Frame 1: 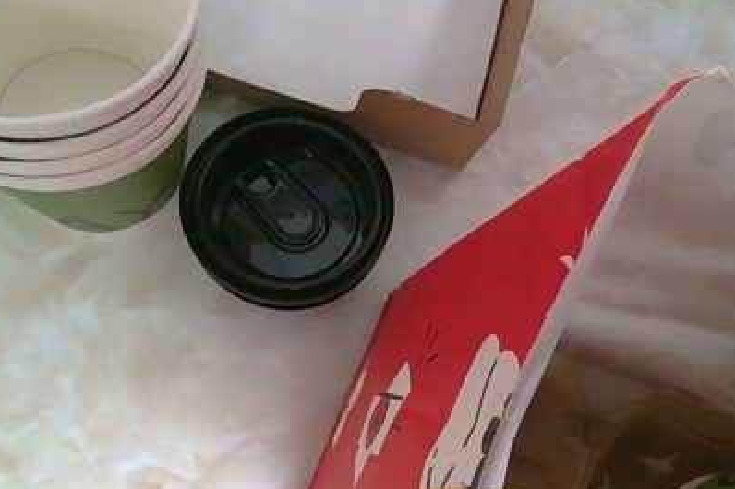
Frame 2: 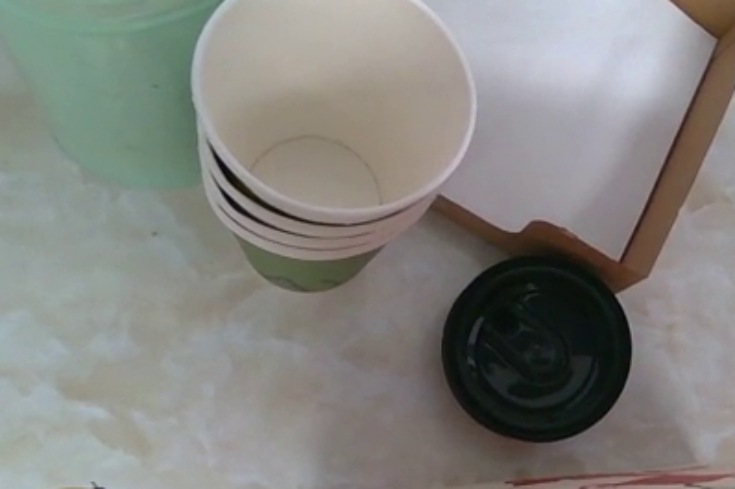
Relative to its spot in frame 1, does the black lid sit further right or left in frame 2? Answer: right
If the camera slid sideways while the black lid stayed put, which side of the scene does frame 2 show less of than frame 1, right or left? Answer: right
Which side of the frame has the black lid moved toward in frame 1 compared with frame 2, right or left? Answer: left
